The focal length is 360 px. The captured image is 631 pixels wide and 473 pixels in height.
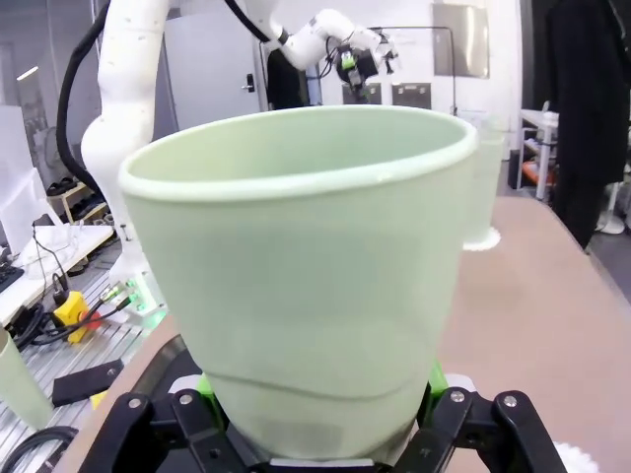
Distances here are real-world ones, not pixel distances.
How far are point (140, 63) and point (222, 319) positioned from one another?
0.598m

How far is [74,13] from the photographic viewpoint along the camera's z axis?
85.33 inches

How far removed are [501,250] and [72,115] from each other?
11.396ft

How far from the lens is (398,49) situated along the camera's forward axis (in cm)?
324.1

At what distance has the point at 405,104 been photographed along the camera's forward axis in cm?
353.0

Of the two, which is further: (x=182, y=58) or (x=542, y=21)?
(x=182, y=58)

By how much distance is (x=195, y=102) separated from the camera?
3.803 metres

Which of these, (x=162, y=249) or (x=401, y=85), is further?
(x=401, y=85)

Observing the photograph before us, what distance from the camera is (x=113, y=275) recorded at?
653 mm

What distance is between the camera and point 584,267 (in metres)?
0.421

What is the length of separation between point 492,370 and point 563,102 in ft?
6.160

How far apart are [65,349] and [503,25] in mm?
4200

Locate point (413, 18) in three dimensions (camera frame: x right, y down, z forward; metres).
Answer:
(0.947, -2.318, 3.043)

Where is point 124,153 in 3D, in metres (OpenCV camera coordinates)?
(-0.309, -0.146, 0.494)

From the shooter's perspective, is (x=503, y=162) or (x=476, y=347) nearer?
(x=476, y=347)

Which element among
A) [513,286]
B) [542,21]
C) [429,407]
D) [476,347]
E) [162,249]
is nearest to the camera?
[162,249]

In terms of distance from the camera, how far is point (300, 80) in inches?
136.88

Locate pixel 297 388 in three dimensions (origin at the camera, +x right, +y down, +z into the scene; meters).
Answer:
(-0.005, 0.030, 0.071)

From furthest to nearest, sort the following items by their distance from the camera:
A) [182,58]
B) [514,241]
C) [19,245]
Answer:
[182,58] → [19,245] → [514,241]

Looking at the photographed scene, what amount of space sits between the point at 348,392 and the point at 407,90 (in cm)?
387.3

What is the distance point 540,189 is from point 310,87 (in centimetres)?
253.2

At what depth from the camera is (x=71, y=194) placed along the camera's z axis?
8.240 feet

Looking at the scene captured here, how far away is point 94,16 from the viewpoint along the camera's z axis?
2372 mm
